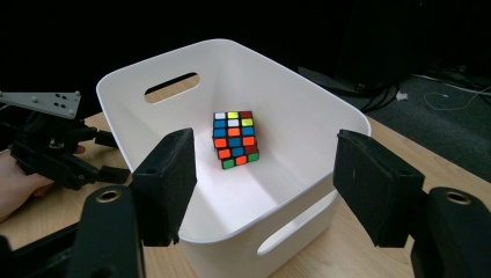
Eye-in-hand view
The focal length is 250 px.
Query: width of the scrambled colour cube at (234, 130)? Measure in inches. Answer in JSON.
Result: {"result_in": 2.2}
